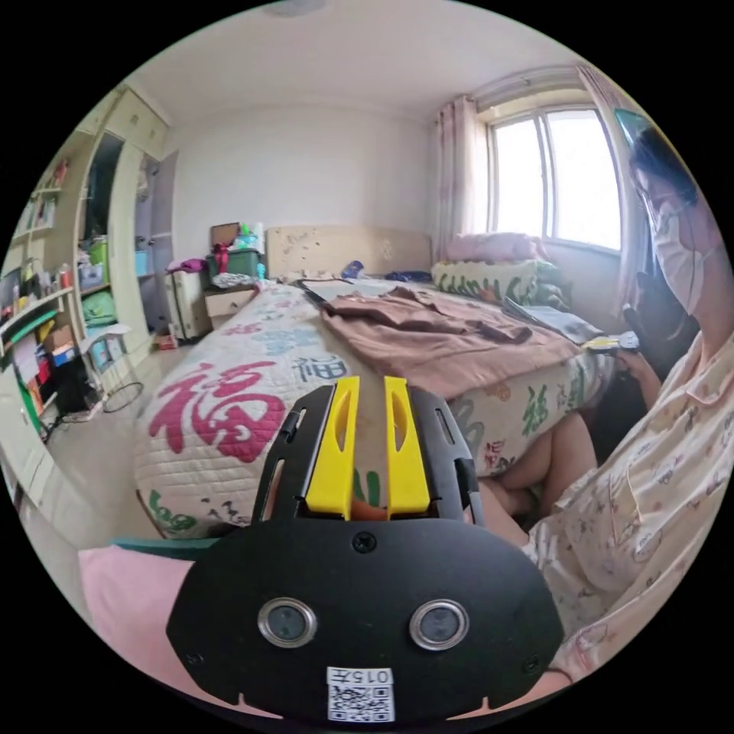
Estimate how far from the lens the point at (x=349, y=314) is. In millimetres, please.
Depth: 768 mm.

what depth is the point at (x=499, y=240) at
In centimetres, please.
Somewhere near 153 cm.

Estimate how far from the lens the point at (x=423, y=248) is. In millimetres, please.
The depth is 3166 mm.

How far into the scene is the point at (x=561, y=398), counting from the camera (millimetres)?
556 mm, roughly.

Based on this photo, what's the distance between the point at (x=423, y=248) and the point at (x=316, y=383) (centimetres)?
About 361 cm, straight-line.

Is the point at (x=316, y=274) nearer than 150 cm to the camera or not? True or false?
False

